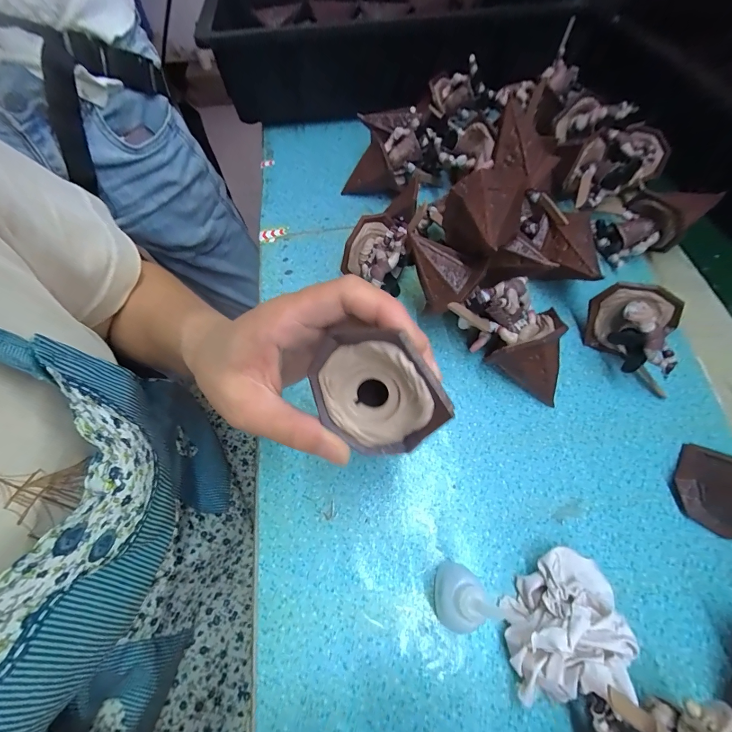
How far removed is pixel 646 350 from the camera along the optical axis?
0.264 m

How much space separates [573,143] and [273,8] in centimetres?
49.2

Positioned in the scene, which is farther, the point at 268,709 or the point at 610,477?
the point at 610,477

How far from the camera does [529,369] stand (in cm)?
26.7

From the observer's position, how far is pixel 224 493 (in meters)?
0.384

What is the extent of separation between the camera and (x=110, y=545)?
19.0 centimetres

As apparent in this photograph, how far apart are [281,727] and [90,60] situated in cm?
55.2

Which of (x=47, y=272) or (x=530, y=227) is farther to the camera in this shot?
(x=530, y=227)

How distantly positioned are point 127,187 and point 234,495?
37.2cm

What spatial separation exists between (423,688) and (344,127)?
58.2cm

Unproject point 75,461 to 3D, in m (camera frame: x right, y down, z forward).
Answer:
(-0.170, 0.056, 0.201)

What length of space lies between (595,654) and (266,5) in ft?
2.725

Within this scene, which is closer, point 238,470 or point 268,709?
point 268,709

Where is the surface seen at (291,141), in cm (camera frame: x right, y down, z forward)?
(-9.8, -29.5, 46.6)

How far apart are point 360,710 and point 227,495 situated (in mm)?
247

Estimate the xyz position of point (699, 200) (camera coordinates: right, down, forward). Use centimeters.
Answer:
(31.7, -15.7, 33.6)

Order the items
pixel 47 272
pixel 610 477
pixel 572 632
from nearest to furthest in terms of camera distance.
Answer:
pixel 572 632 < pixel 47 272 < pixel 610 477

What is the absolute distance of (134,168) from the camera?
39.4 centimetres

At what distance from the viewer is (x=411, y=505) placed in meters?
0.249

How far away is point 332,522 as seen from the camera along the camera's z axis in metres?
0.243

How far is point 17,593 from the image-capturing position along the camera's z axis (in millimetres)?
147

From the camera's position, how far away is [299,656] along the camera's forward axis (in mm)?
208

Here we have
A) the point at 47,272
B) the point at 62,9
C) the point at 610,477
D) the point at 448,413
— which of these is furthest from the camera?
the point at 62,9
